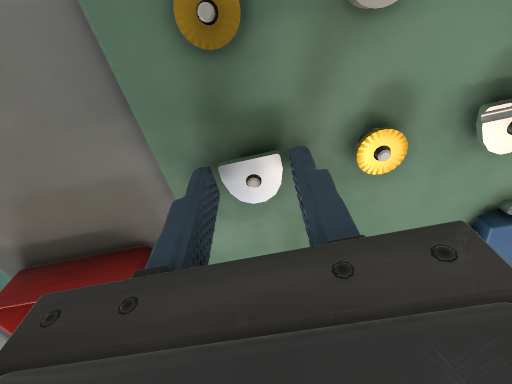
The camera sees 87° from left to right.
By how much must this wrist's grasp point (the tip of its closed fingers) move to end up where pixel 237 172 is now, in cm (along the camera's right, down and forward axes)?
(-0.8, 0.1, -0.6)

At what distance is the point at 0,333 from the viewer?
1557 mm

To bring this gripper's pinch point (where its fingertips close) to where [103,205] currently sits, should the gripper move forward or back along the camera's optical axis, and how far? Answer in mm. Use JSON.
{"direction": "forward", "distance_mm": 40}

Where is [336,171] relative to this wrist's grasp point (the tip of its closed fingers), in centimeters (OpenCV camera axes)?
(5.1, -0.1, 1.1)

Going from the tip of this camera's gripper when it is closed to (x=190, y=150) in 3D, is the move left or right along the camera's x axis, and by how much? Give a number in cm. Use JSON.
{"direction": "left", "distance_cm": 3.6}

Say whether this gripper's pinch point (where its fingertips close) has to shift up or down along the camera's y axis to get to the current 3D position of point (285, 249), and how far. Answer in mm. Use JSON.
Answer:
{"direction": "down", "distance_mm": 54}

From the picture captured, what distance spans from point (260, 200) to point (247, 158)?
2.7 cm

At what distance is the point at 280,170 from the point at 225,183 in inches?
1.23

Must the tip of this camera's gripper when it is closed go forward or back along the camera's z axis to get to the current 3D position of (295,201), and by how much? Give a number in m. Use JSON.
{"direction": "forward", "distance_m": 0.023}

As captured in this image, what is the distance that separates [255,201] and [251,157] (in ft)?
0.090

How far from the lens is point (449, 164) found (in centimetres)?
16.2

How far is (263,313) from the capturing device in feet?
0.177

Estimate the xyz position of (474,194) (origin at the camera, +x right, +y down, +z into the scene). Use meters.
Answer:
(0.142, 0.002, 0.174)

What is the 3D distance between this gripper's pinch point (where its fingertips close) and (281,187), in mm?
26

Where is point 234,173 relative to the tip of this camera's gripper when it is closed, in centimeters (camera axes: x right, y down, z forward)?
(-1.0, 0.1, -0.6)

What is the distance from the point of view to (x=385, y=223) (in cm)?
18.7

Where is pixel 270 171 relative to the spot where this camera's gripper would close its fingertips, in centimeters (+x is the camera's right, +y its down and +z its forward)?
(1.0, 0.0, -0.6)

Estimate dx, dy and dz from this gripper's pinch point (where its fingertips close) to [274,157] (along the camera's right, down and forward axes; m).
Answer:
(0.012, -0.007, -0.011)

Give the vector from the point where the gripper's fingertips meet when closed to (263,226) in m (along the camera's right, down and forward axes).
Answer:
(0.007, 0.035, 0.034)

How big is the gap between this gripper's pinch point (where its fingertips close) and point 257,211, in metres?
0.036
